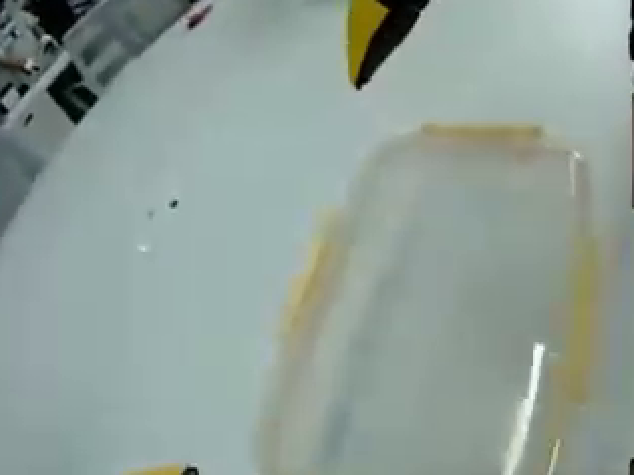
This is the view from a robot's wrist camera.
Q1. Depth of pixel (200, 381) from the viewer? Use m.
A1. 0.261 m

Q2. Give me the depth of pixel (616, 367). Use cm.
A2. 15.7 cm

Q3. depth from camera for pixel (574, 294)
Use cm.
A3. 18.7 cm

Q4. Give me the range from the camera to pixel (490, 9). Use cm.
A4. 39.2 cm

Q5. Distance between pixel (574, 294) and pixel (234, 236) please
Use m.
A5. 0.240 m

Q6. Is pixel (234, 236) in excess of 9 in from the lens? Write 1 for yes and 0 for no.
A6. 1

